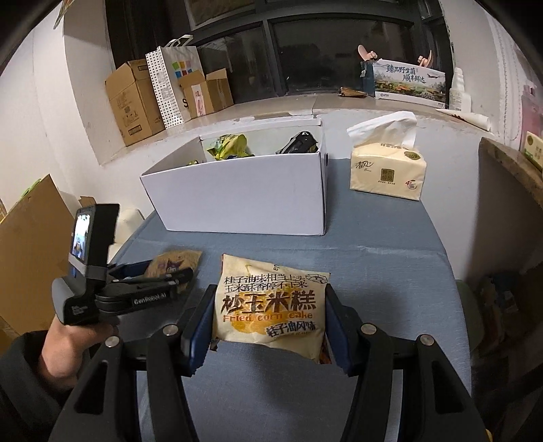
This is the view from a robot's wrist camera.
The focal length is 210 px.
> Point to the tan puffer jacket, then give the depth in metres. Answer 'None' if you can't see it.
None
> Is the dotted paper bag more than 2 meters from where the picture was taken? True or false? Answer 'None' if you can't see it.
false
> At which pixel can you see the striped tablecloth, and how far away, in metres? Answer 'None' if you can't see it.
None
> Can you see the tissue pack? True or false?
true
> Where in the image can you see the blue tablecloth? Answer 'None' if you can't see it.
(373,272)
